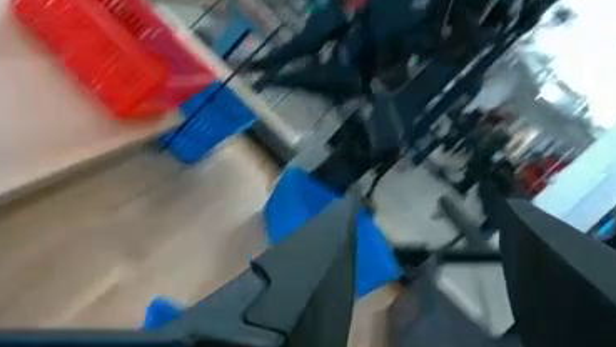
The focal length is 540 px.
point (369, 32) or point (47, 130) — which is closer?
point (47, 130)

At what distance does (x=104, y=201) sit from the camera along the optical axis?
1.479 ft

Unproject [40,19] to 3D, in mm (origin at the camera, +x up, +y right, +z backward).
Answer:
(126, -212, -461)

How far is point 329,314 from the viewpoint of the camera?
3.04 inches

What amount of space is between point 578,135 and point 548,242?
3.92 m

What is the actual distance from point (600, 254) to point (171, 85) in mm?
451

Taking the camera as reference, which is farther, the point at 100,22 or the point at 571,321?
the point at 100,22

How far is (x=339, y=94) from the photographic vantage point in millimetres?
525

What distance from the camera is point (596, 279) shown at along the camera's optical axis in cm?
6.7

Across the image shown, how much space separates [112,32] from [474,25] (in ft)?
1.00

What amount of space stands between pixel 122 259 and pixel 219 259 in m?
0.11

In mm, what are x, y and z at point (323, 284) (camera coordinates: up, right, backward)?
(-14, 2, -72)

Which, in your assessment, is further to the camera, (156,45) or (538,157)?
(538,157)

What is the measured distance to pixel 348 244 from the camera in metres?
0.09

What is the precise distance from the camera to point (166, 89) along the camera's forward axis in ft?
1.58

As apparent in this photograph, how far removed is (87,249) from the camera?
0.40 metres

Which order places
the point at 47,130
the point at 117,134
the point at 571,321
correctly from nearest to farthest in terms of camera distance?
the point at 571,321 → the point at 47,130 → the point at 117,134

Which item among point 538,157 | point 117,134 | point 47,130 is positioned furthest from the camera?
point 538,157

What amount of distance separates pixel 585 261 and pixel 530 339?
0.074 feet

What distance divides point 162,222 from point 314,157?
1.201 ft

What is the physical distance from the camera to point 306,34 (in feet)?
1.76

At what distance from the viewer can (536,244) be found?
0.08 m

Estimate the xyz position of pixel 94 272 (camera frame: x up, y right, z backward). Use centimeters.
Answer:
(-6.4, -13.7, -38.4)
